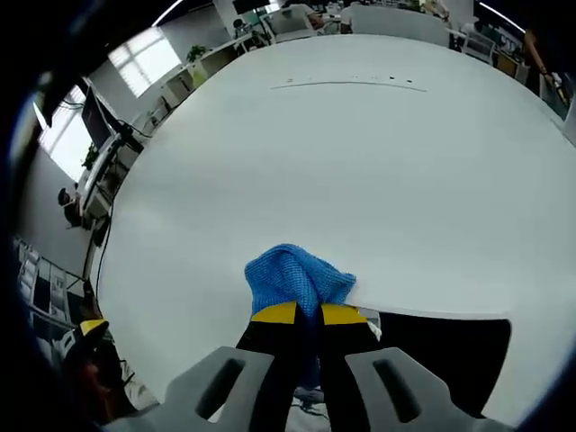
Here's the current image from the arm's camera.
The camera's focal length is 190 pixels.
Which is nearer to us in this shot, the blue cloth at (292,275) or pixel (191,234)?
blue cloth at (292,275)
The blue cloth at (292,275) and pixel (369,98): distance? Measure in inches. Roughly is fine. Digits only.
10
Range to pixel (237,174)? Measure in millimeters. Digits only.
211
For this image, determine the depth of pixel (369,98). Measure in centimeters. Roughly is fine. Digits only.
22
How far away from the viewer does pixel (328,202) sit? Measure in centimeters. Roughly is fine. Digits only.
17
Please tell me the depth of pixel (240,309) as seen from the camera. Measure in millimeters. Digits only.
143
